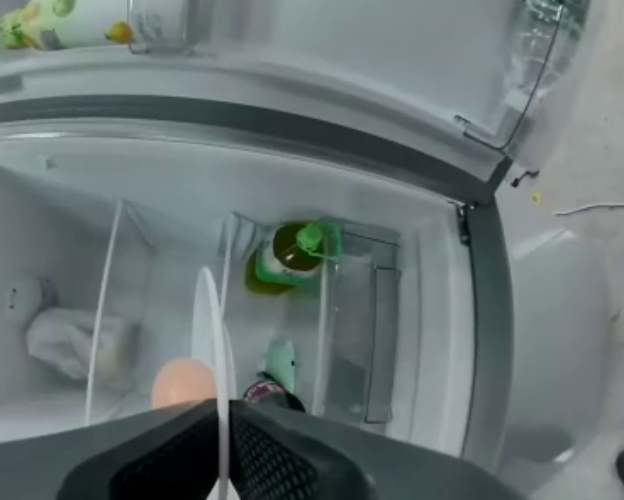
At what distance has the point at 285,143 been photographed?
0.273 metres

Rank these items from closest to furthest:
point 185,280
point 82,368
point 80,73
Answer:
point 80,73 < point 82,368 < point 185,280

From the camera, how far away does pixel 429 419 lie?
0.345 m

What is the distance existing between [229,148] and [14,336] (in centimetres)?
52.1

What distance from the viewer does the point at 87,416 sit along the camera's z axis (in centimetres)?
24.2

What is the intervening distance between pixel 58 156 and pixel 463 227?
615mm

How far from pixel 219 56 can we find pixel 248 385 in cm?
66.4

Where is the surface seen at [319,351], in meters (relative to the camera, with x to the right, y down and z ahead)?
(0.018, 0.171, 0.423)

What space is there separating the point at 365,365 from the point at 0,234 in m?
0.680

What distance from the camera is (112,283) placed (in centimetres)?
53.2

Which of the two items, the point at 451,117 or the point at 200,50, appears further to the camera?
the point at 451,117

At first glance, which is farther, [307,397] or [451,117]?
[307,397]

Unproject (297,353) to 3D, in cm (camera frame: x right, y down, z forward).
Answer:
(-2.4, 22.0, 52.4)

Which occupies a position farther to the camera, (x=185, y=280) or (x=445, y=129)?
(x=185, y=280)

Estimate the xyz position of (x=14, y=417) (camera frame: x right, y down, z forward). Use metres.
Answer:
(-0.458, 0.268, 0.173)

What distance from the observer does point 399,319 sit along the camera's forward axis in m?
0.470

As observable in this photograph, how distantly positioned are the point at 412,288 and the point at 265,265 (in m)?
0.266

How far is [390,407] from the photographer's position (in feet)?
1.374

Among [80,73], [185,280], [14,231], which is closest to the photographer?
[80,73]

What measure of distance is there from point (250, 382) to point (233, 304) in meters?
0.212

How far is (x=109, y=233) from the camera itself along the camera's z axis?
495mm

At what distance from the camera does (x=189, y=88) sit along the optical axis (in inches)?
7.89

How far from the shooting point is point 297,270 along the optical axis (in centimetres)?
44.0
